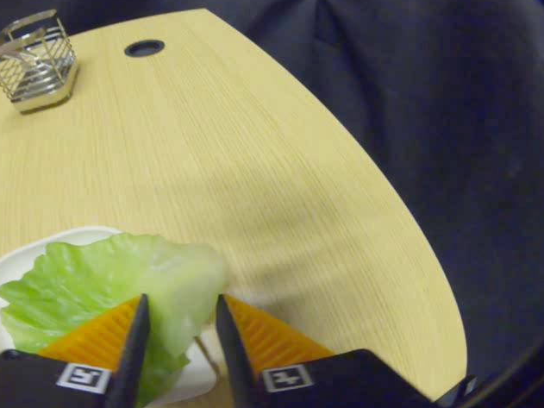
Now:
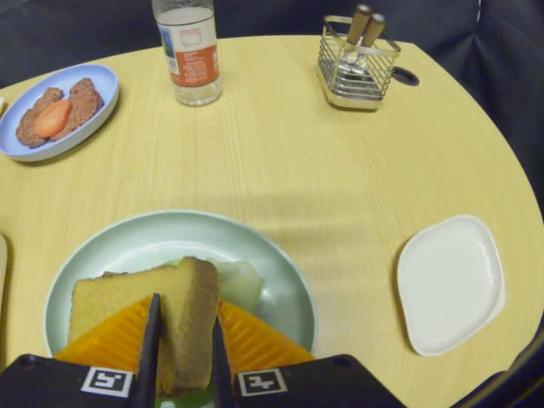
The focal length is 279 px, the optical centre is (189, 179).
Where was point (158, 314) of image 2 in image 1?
on the gripper
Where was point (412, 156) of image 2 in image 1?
[74, 147]
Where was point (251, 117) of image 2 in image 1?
out of view
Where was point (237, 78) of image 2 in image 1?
out of view
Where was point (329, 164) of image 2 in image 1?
out of view
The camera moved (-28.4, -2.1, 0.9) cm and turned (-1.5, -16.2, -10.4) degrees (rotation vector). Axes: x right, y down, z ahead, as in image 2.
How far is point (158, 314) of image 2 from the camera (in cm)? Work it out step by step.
Same point in image 1: it moves with the camera, so can't triangulate
Depth by eye ≈ 11.5 cm
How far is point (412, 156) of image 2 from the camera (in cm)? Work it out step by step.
Same point in image 1: (74, 147)
Lens distortion: too large to triangulate
Depth by eye ≈ 24.2 cm
